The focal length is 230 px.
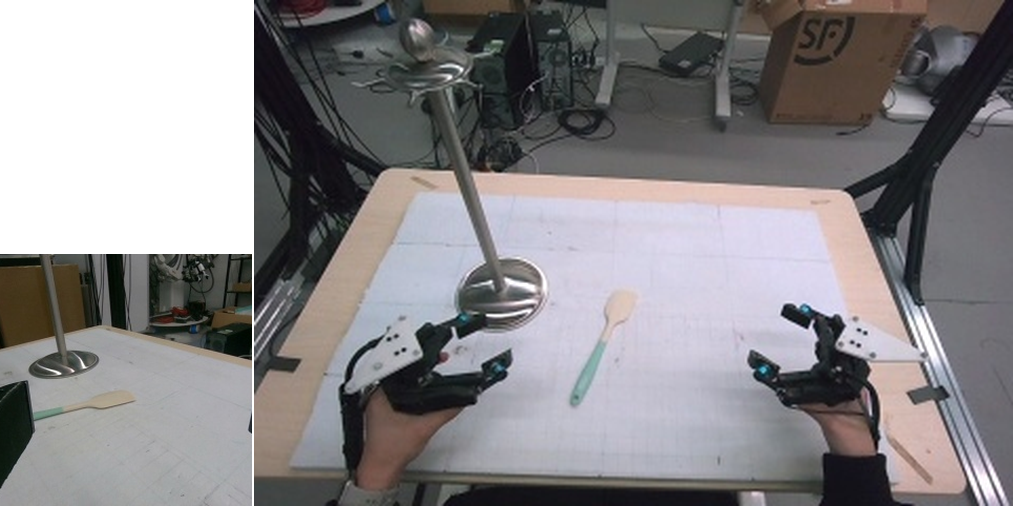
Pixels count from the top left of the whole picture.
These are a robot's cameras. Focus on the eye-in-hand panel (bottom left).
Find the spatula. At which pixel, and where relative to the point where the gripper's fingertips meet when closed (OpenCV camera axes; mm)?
(88, 403), offset (-59, 29, 224)

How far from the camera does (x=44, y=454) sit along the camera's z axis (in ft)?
0.804

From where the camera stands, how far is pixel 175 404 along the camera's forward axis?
0.321 meters

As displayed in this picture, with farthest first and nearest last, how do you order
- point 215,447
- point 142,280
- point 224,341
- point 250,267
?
point 250,267 > point 142,280 > point 224,341 > point 215,447

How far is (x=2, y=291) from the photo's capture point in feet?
3.925

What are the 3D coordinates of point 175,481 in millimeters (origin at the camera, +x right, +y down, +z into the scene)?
(45, 91, 207)

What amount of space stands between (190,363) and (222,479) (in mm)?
276

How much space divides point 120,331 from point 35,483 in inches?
22.40

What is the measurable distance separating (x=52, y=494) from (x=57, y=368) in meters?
0.289

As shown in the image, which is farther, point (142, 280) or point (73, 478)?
point (142, 280)

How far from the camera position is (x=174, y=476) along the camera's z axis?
21.2 cm

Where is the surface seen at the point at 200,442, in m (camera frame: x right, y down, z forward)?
(0.080, 0.068, 0.251)

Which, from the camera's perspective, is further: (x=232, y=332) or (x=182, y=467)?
(x=232, y=332)

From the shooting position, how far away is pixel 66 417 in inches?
12.16

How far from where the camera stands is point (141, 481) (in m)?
0.209

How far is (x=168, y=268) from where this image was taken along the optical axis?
9.477ft

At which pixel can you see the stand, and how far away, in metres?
(63, 361), 0.476 metres

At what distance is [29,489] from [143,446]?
0.120 metres

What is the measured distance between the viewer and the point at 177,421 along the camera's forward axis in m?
0.287
